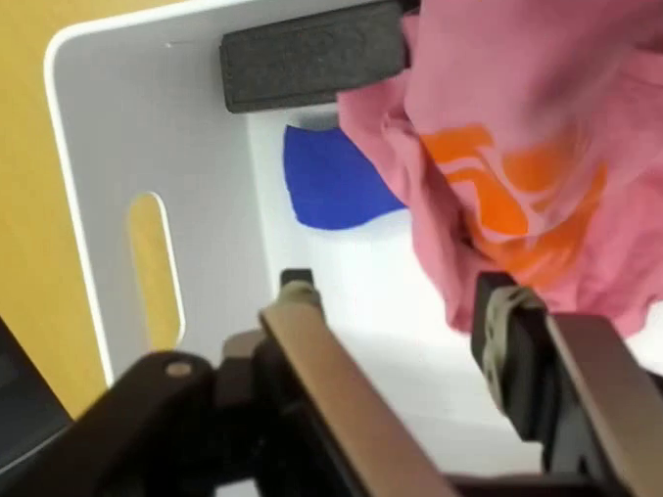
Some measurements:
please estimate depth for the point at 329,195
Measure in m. About 0.446 m
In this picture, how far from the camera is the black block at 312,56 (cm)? About 40.9 cm
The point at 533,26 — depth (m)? About 0.248 m
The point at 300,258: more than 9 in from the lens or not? Yes
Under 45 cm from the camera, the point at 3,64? No
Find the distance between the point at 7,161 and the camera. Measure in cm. About 64.1 cm
